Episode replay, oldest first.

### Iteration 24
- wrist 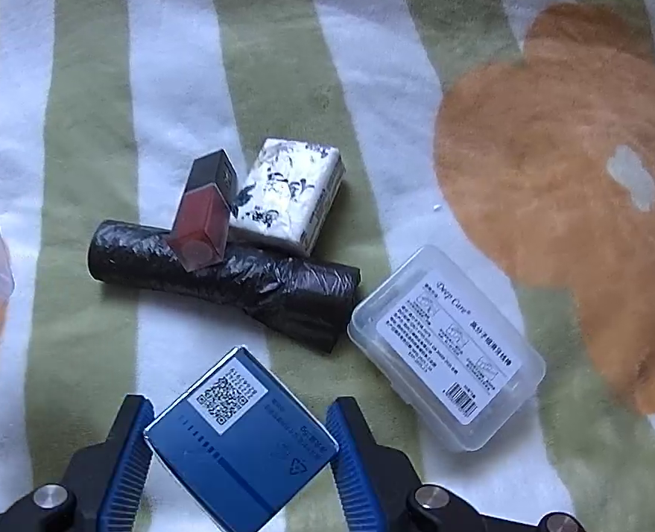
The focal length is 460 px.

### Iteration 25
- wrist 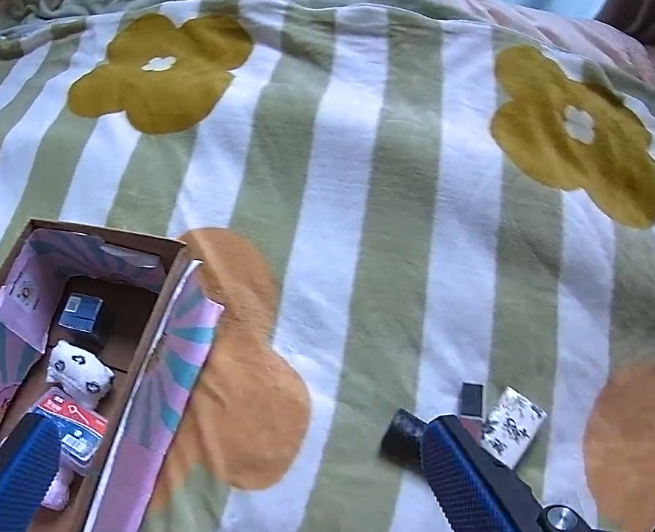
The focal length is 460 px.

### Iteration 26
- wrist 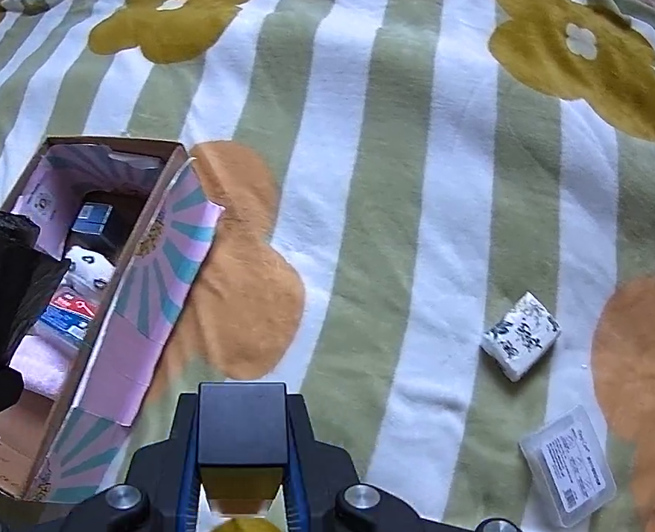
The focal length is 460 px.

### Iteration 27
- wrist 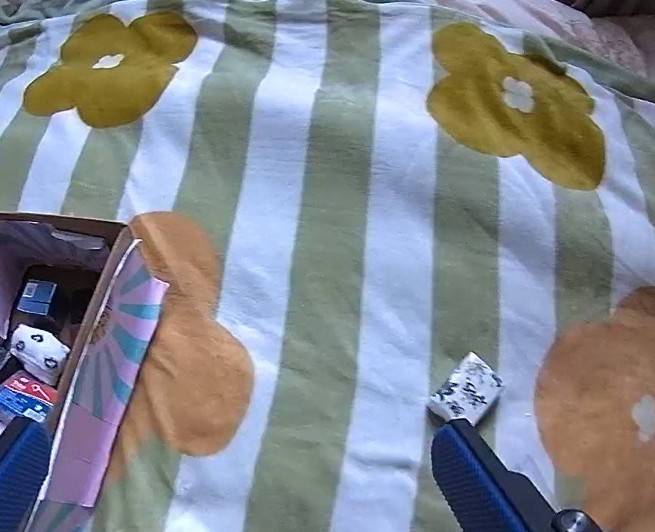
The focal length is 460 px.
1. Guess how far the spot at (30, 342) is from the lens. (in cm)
35.5
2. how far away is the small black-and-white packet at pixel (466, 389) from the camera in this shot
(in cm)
38.5
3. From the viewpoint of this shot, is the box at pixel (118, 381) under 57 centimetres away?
yes
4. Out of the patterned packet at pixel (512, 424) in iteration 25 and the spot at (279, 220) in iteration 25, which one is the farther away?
spot at (279, 220) in iteration 25
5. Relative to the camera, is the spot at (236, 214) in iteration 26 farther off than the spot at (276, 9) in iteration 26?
no
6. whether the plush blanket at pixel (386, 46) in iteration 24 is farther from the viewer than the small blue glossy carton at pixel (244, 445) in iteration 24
yes
